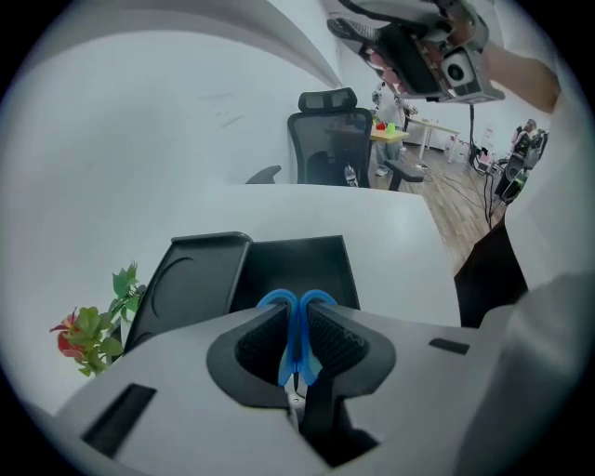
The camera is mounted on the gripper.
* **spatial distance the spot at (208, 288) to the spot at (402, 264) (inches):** 10
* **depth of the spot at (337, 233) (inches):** 9
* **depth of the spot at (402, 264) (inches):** 7
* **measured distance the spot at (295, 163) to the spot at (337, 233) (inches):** 31
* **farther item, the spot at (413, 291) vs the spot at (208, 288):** spot at (413, 291)
